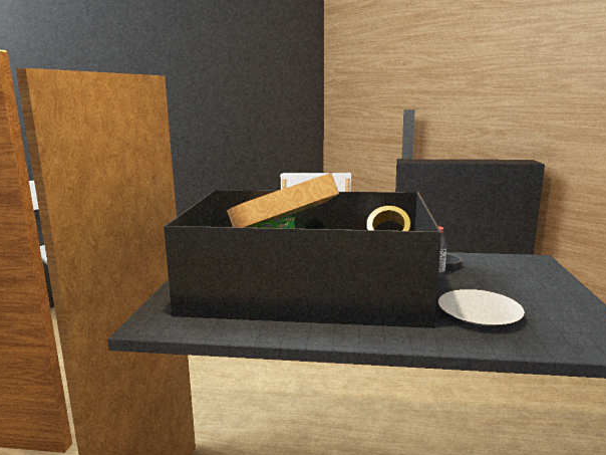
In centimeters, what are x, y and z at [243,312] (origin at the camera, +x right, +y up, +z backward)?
(-13.7, -19.5, -110.9)

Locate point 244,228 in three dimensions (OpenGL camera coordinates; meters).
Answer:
(-0.128, -0.002, -1.052)

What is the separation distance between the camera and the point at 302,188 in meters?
1.102

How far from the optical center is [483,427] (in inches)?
78.44

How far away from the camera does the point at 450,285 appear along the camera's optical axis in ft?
4.246

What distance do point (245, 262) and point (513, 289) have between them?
706 mm

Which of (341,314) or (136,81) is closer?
(341,314)

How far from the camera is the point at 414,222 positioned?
1410 millimetres

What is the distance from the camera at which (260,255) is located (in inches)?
41.95

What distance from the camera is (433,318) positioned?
3.486 feet

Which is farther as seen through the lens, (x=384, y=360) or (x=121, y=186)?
(x=121, y=186)

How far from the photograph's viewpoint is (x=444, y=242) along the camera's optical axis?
1.333 meters

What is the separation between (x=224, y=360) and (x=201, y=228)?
1597mm

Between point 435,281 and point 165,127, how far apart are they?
970mm

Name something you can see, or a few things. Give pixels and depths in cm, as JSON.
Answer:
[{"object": "plate", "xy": [481, 307], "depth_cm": 115.5}, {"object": "bin", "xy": [284, 202], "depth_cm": 109.6}]

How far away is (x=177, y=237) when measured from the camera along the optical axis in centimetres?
107.5

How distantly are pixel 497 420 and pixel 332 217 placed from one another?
1257 millimetres

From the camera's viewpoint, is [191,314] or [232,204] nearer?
[191,314]
